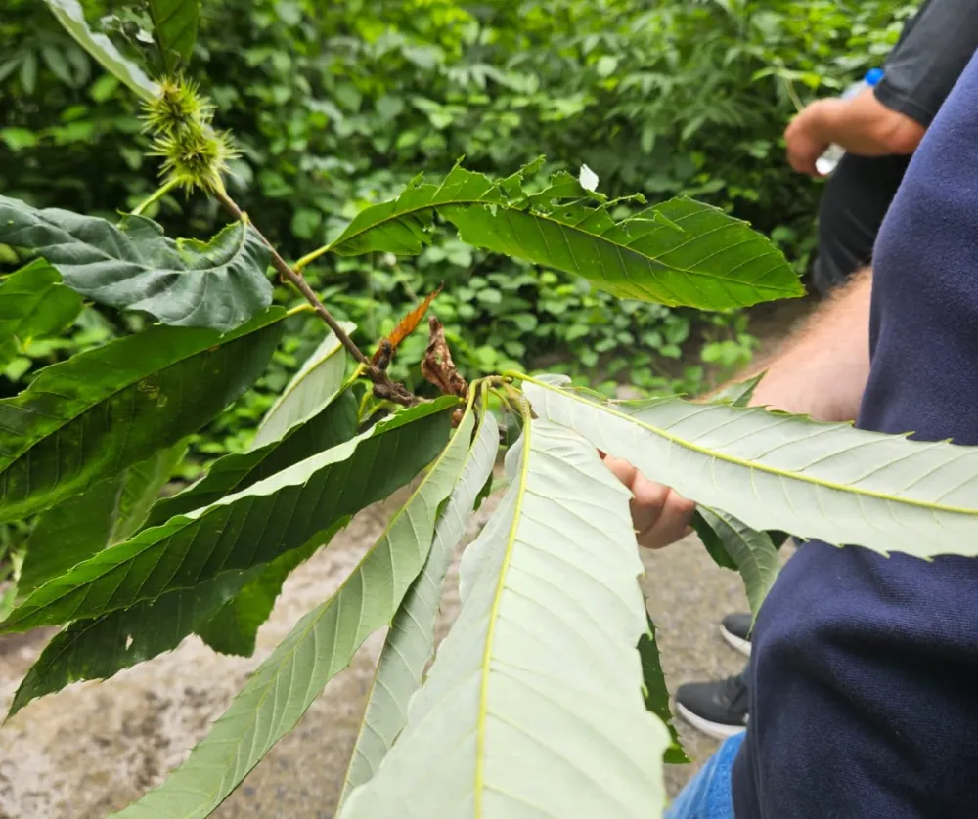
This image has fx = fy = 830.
Question: I'm about to grab the shoe on ground seen at (714, 706). How wide is it (centimeters)? Answer in JSON.
Answer: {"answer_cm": 11}

Question: Quick question, how long is the white object in hand seen at (837, 150) (centimeters)? Answer in JSON.
Answer: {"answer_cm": 25}

